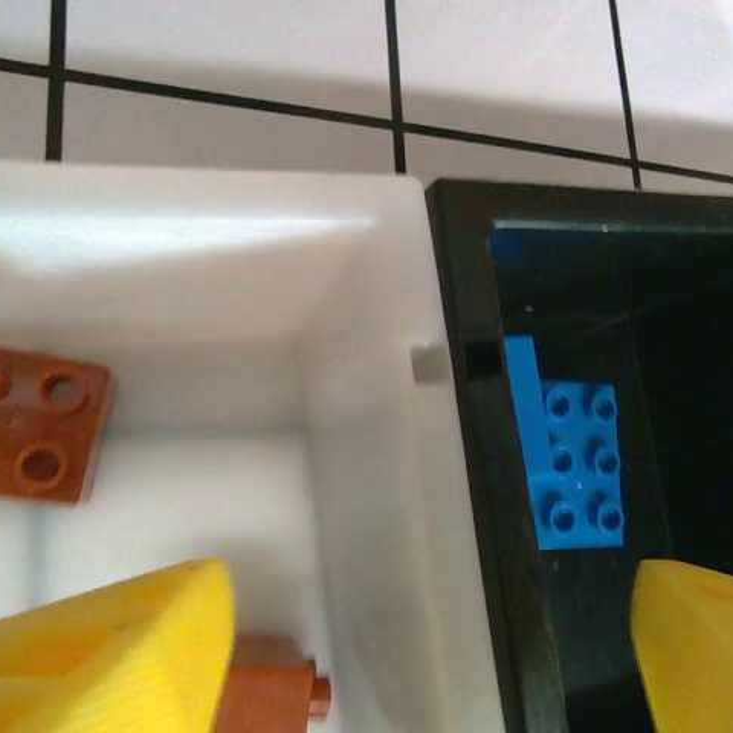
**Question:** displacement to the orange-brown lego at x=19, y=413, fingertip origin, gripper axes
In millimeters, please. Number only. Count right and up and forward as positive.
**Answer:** [-87, 7, 41]

